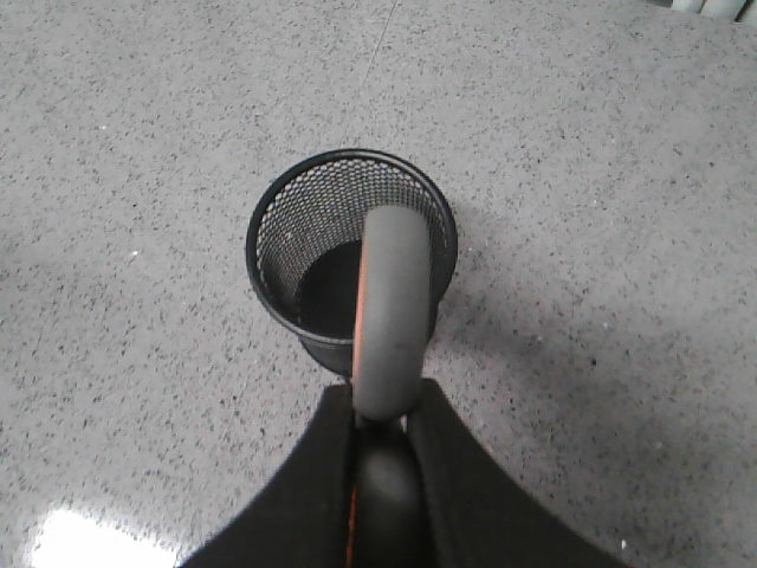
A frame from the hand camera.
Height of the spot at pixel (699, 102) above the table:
0cm
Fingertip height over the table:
19cm
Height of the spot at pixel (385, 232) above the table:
23cm
